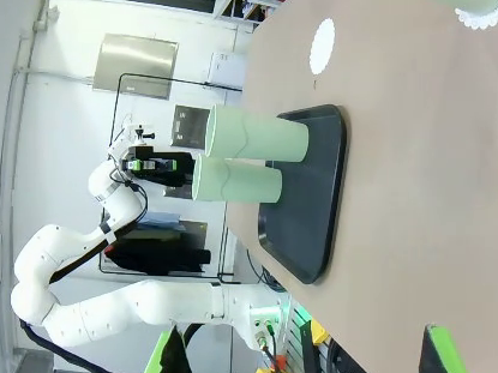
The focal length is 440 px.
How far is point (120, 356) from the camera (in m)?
4.282
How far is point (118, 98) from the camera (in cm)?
398.0
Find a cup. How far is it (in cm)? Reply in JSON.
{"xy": [225, 181], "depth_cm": 76.1}
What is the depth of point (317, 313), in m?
0.616
